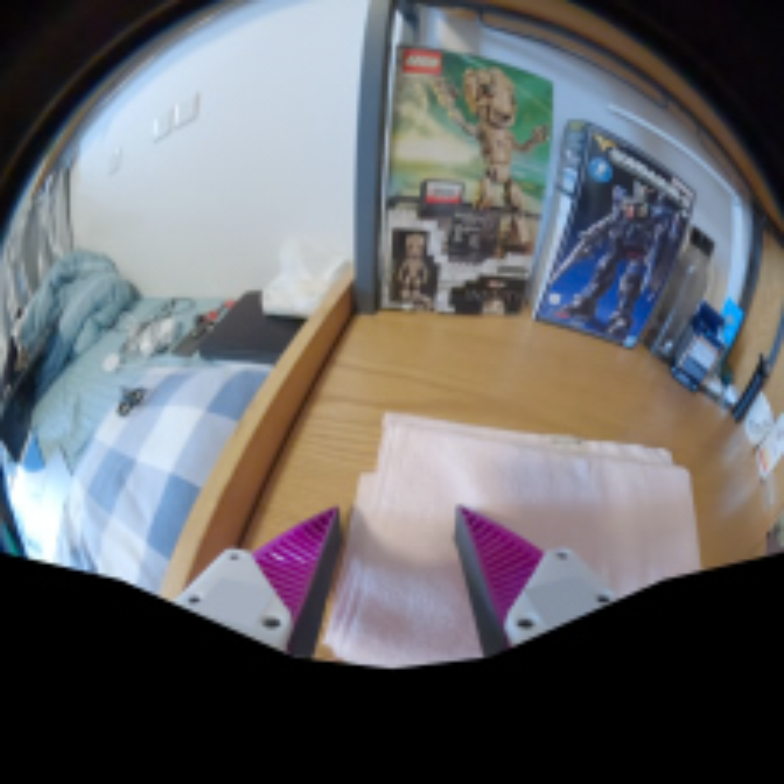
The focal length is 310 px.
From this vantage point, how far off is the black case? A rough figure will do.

52 cm.

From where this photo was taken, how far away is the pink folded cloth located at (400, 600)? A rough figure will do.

16 cm.

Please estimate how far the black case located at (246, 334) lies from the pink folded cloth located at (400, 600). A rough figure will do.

51 cm.

